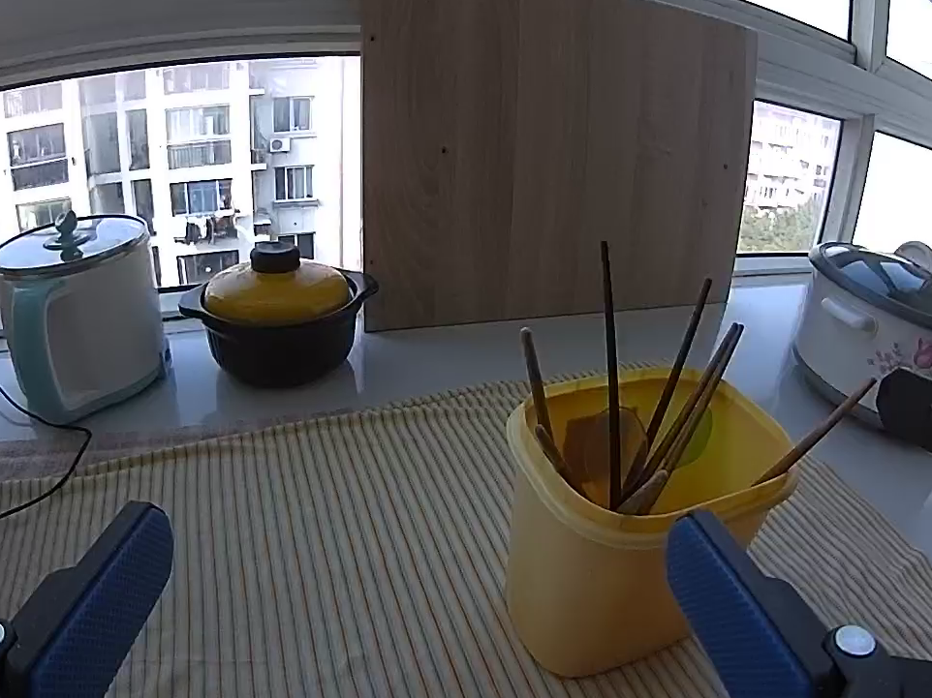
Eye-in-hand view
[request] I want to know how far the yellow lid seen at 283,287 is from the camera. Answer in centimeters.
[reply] 54.6 cm
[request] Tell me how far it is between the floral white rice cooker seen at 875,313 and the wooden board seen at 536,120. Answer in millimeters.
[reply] 422 mm
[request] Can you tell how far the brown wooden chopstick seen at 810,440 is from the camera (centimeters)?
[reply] 22.8 cm
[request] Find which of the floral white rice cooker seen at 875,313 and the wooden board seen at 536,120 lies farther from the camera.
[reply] the wooden board
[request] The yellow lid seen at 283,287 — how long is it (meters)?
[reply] 0.138 m
